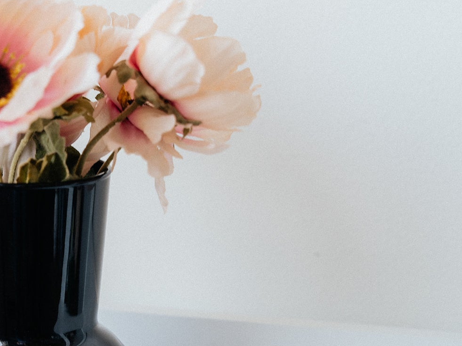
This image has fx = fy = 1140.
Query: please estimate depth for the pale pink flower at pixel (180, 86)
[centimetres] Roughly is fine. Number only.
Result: 64
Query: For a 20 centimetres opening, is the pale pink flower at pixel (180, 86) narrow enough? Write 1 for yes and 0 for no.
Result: 1
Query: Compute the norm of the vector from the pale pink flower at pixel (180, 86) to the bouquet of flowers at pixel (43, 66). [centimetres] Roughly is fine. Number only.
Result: 8
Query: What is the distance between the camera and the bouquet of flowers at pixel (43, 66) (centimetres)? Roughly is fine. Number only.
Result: 64
